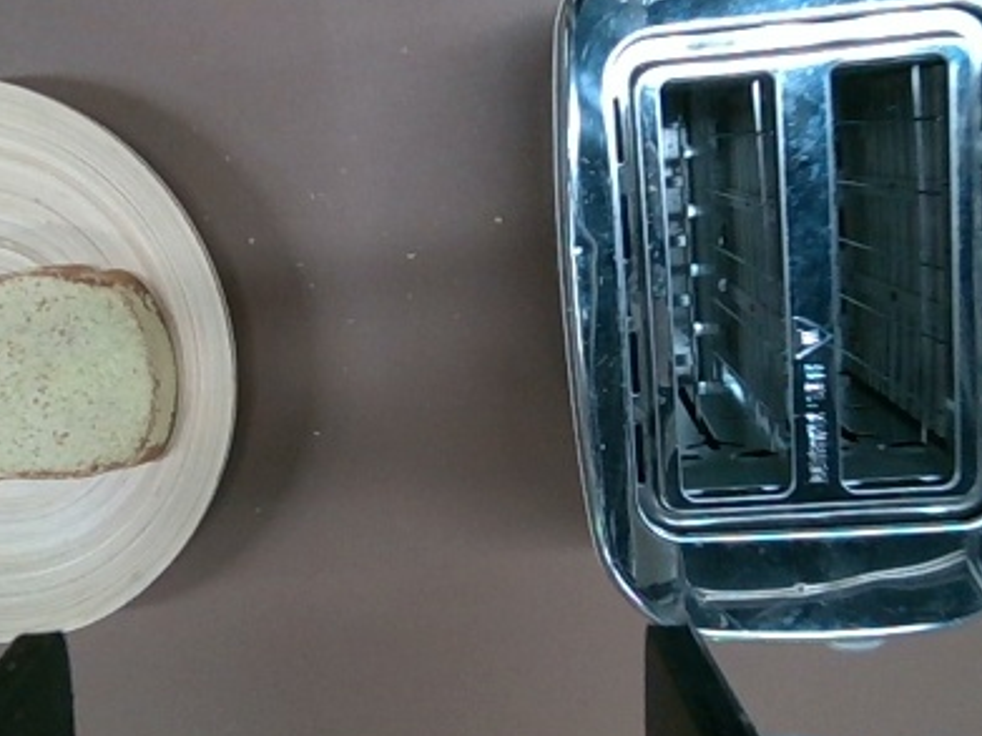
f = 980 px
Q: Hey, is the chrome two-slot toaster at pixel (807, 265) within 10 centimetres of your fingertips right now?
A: nope
